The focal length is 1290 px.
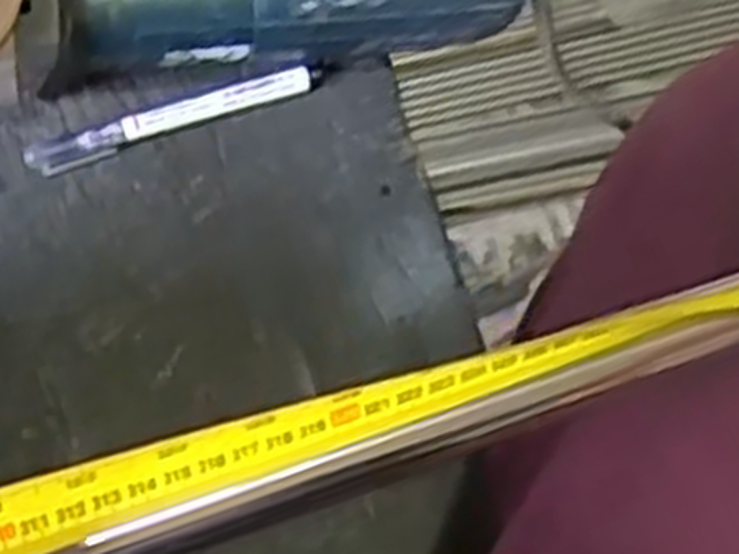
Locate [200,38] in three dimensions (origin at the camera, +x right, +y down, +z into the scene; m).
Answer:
(-0.069, -0.098, 0.523)

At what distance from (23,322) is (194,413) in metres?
0.083

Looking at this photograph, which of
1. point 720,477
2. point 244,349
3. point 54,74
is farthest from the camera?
point 244,349

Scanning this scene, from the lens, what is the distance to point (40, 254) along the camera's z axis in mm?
545

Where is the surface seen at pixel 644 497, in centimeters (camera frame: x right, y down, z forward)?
(9.0, 7.3, 45.1)

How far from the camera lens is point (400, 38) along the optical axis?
0.552 metres

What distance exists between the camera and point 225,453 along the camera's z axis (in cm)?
35.0

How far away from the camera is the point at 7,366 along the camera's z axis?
21.10 inches

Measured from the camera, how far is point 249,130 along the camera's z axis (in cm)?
56.8

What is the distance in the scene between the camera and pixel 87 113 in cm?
55.9

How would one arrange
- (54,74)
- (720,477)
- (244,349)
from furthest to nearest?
1. (244,349)
2. (54,74)
3. (720,477)

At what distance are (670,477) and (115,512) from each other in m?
0.197

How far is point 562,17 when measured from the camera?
105.4cm

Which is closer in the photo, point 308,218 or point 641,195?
point 641,195

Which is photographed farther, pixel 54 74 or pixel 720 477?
pixel 54 74

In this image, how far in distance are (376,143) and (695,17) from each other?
0.539m

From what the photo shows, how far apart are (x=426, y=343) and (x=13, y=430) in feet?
0.593

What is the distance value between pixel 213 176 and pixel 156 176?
0.99 inches

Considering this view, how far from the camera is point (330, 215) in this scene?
56.9 centimetres

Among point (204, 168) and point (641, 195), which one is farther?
point (204, 168)

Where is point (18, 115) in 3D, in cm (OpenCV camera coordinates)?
(-15.4, -7.1, 55.4)

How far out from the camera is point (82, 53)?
51.3 centimetres

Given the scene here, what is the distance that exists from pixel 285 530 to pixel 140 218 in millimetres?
147
